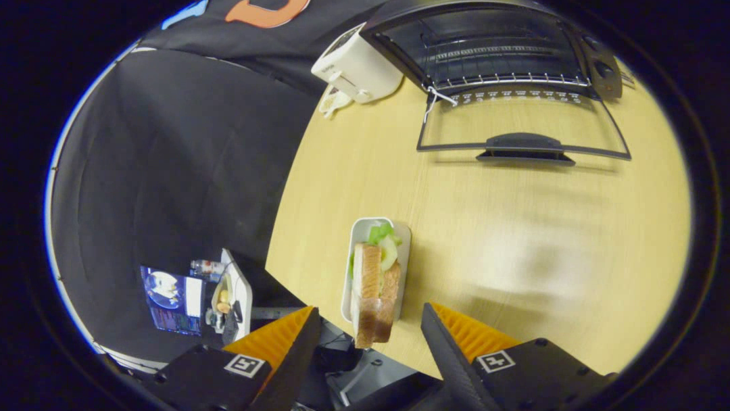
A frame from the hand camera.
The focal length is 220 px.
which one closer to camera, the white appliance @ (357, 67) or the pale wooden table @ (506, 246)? the pale wooden table
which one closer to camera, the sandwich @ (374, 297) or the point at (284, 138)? the sandwich @ (374, 297)
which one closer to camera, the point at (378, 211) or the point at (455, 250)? the point at (455, 250)
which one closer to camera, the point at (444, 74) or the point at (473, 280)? the point at (473, 280)
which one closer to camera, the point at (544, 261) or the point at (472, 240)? the point at (544, 261)
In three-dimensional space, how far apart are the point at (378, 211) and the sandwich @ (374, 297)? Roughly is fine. 21 cm
